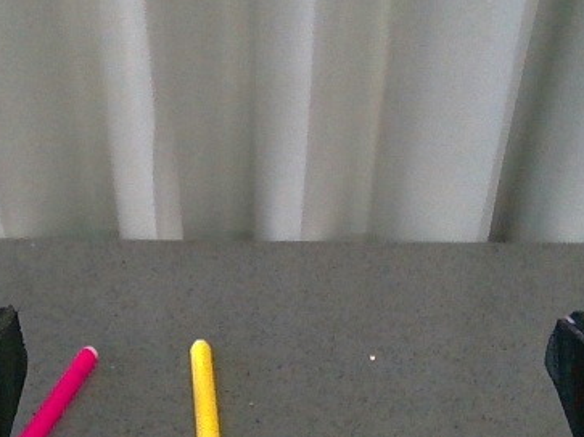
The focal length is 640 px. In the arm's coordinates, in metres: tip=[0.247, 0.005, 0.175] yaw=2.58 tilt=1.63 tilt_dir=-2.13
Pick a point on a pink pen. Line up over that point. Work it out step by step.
Pink pen: at (32, 436)
Going straight down, the gripper lands: below the picture
Error right in the picture ≈ -0.144 m
Error up in the picture ≈ 0.224 m
Picture right, in the arm's axes = (cos(yaw), sin(yaw)) = (cos(2.58), sin(2.58)) = (-0.846, 0.533)
Picture up, in the arm's axes = (-sin(yaw), cos(yaw)) = (-0.533, -0.846)
Move = error right * picture right + error up * picture up = -0.144 * (-0.846, 0.533) + 0.224 * (-0.533, -0.846) = (0.002, -0.266) m
New position = tip + move = (0.247, 0.005) + (0.002, -0.266) = (0.249, -0.261) m
Length of the move = sqrt(0.002^2 + (-0.266)^2) = 0.266 m
Already lined up (within 0.02 m)? 0.266 >= 0.02, so no
